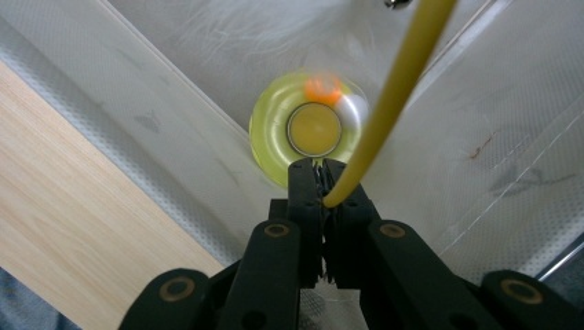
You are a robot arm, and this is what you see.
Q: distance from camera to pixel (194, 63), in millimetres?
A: 255 mm
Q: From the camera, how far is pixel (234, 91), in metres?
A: 0.26 m
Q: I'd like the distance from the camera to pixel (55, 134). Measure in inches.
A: 11 in
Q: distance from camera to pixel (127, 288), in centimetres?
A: 29 cm
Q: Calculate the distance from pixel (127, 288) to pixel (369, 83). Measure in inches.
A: 12 in
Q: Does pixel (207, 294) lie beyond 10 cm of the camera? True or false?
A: false
